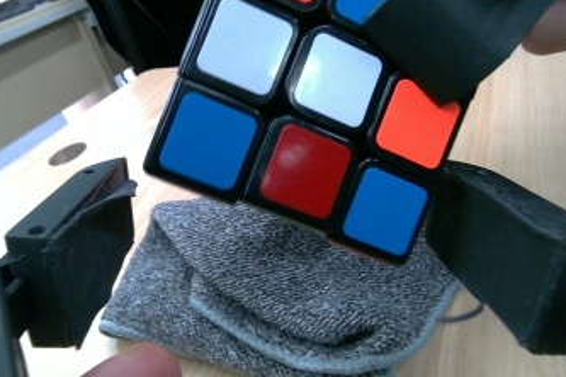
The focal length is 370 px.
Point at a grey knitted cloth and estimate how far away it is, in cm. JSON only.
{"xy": [242, 291], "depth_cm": 17.2}
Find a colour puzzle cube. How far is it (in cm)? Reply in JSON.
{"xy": [305, 133], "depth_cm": 8.1}
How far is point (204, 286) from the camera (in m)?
0.183
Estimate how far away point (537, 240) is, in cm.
6.3
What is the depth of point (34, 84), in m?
1.563
